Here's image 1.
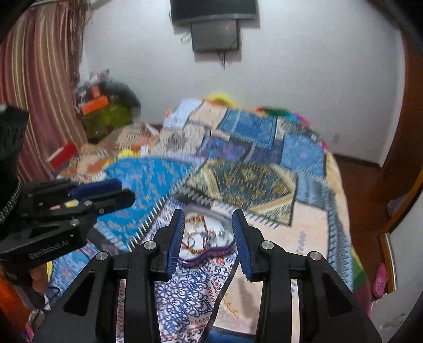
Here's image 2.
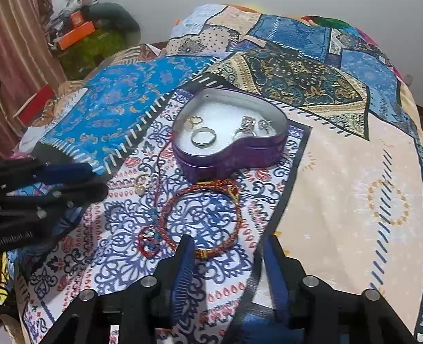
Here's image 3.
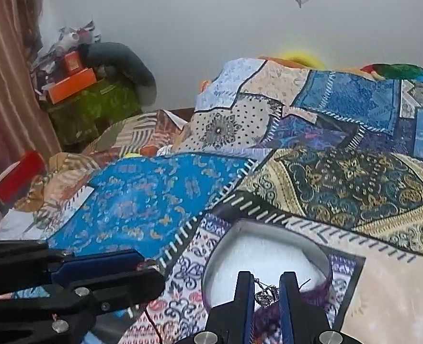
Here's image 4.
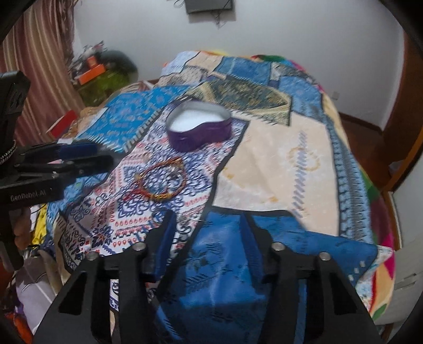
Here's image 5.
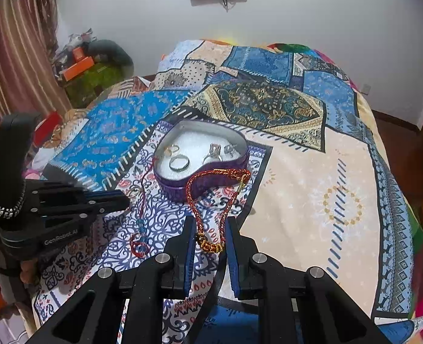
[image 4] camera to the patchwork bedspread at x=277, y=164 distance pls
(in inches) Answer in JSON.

{"result_in": 8.4}

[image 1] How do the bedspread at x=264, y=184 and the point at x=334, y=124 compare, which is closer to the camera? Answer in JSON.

{"result": "bedspread at x=264, y=184"}

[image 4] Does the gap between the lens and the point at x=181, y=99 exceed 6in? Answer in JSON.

{"result": true}

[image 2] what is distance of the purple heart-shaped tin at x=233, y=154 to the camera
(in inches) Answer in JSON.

{"result_in": 6.3}

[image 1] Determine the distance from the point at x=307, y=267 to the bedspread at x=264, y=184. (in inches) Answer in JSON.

{"result_in": 11.5}

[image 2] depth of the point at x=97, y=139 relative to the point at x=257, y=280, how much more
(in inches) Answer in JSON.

{"result_in": 4.1}

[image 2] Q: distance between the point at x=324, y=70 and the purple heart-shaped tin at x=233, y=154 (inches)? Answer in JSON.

{"result_in": 9.6}

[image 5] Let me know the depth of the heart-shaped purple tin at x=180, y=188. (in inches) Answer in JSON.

{"result_in": 6.6}

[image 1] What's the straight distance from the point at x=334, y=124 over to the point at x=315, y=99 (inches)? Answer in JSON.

{"result_in": 13.1}

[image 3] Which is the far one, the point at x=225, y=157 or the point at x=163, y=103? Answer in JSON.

{"result": "point at x=163, y=103"}

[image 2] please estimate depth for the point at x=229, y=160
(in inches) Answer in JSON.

{"result_in": 6.3}

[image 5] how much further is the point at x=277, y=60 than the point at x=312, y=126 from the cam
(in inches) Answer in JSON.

{"result_in": 13.1}

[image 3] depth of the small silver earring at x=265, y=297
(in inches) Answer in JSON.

{"result_in": 7.5}

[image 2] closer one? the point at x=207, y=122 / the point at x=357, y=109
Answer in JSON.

{"result": "point at x=207, y=122"}

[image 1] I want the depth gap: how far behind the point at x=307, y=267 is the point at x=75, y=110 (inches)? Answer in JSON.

{"result_in": 46.8}

